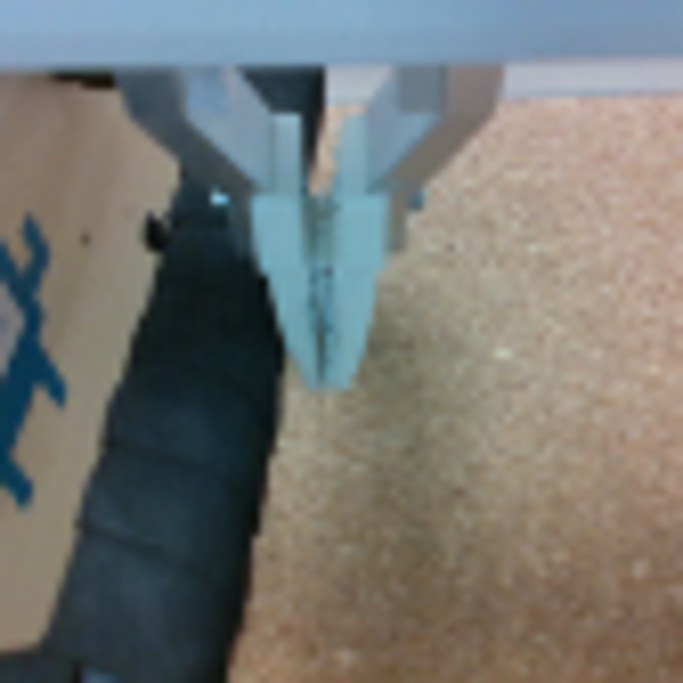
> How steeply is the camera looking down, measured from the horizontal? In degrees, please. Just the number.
52
